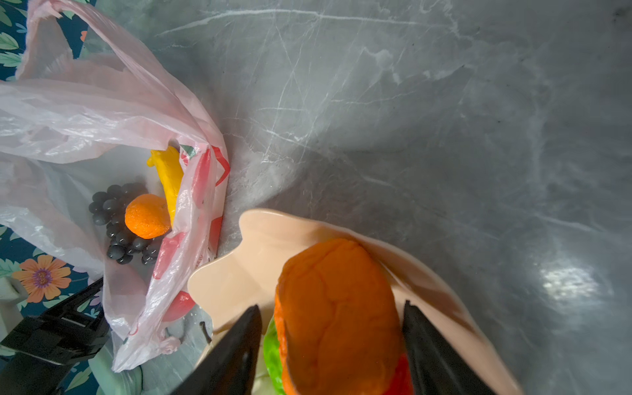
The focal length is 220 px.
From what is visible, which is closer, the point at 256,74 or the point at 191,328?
the point at 256,74

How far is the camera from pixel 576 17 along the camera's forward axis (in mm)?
103

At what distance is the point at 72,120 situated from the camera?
0.464ft

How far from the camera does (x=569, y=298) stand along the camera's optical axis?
11.4 cm

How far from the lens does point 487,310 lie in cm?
13.3

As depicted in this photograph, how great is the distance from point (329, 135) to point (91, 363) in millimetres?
709

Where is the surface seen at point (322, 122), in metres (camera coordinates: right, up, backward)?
(-0.005, 0.052, -0.179)

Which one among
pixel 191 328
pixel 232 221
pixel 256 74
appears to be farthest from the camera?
pixel 191 328

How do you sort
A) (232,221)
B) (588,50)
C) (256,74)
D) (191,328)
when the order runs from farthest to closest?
(191,328) → (232,221) → (256,74) → (588,50)

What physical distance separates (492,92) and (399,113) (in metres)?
0.050

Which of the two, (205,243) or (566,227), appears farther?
(205,243)

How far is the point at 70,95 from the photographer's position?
0.138 m

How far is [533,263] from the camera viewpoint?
0.394 feet

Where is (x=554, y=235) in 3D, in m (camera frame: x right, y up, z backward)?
(0.116, -0.022, -0.115)

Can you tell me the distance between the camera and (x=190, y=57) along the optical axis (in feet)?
0.858

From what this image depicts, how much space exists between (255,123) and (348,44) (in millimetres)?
109

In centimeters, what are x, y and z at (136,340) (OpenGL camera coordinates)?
(-19.3, -13.9, -22.0)

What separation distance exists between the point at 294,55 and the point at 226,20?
0.100 meters

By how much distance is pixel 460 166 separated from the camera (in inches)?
5.25

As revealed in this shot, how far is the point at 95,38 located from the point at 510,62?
0.634m

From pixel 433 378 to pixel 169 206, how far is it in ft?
0.973

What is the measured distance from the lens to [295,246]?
0.152m
